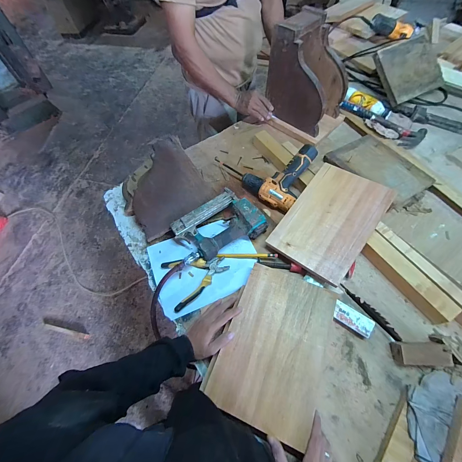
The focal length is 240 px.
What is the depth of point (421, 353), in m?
0.47
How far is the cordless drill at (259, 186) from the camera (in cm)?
71.7
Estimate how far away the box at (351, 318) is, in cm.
54.3
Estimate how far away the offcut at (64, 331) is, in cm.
128.4
